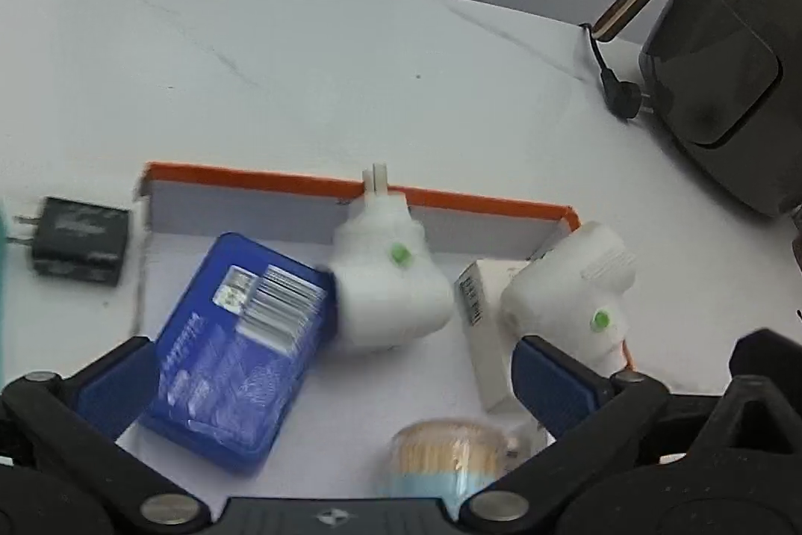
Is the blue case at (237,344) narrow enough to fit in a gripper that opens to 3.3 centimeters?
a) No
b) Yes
a
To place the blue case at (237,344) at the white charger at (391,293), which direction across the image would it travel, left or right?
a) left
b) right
b
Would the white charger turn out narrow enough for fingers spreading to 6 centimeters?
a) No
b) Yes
b
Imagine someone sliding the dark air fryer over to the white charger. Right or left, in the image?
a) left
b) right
a
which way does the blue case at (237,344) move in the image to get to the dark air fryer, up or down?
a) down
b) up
b
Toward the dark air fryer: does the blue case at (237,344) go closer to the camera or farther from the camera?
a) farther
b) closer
a
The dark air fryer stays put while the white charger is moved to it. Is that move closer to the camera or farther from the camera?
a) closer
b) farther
b
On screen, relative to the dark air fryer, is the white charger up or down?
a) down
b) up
a
